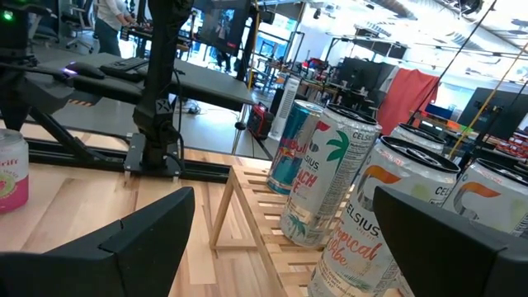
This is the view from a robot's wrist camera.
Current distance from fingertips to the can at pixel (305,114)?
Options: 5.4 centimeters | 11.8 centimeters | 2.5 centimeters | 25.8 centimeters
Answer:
25.8 centimeters
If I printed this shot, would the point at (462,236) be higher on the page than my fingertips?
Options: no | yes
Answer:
no
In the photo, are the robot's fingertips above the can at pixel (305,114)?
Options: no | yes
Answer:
no
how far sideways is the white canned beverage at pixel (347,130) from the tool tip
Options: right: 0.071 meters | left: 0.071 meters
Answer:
right: 0.071 meters
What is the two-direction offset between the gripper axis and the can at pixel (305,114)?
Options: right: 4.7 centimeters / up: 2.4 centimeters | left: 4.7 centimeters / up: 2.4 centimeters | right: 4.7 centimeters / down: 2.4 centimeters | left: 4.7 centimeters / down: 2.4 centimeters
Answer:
right: 4.7 centimeters / down: 2.4 centimeters
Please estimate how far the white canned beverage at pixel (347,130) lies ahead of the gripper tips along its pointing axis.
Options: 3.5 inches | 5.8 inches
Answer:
5.8 inches
